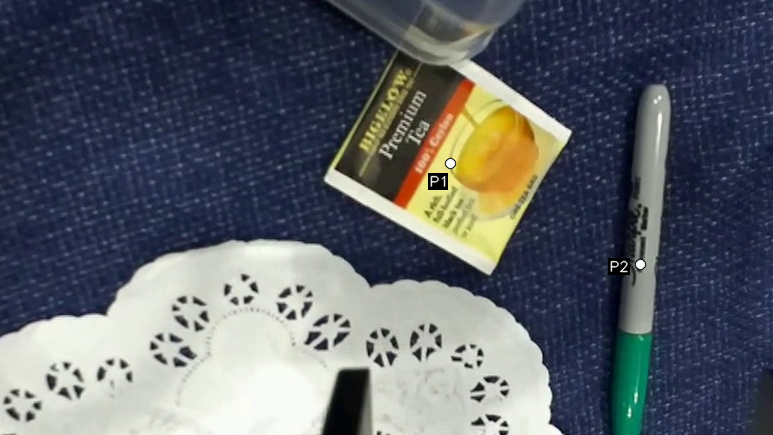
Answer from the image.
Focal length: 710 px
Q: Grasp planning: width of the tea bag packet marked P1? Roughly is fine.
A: 0.06 m
